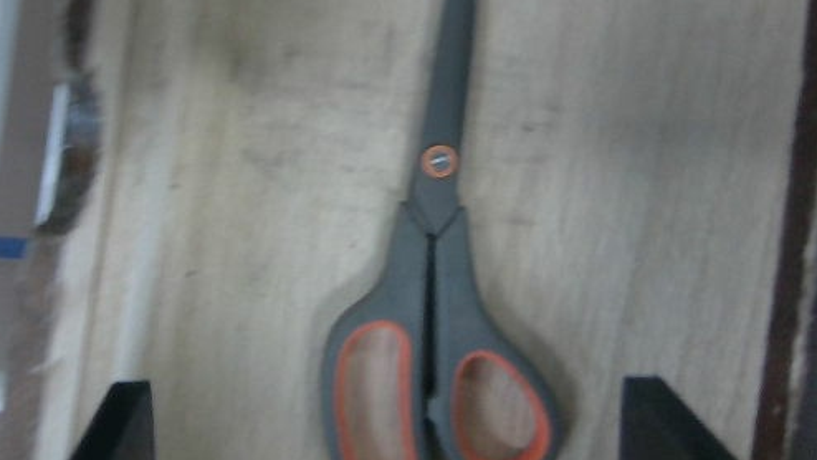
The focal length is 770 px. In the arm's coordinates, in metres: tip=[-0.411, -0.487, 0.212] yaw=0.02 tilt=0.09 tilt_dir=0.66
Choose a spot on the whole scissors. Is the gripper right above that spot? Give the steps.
Whole scissors: pixel (422, 321)
Spot straight below the gripper: (338, 276)
Error right in the picture: about 0.026 m
Error up in the picture: about -0.013 m
Picture right, in the arm's axes = (cos(yaw), sin(yaw)) = (cos(0.02), sin(0.02)) = (1.000, 0.020)
Picture up, in the arm's axes = (-sin(yaw), cos(yaw)) = (-0.020, 1.000)
Move = error right * picture right + error up * picture up = 0.026 * (1.000, 0.020) + (-0.013) * (-0.020, 1.000) = (0.026, -0.012) m
New position = tip + move = (-0.411, -0.487) + (0.026, -0.012) = (-0.385, -0.499) m
Length of the move = sqrt(0.026^2 + (-0.012)^2) = 0.029 m
Lined up (within 0.02 m)? 0.029 >= 0.02, so no
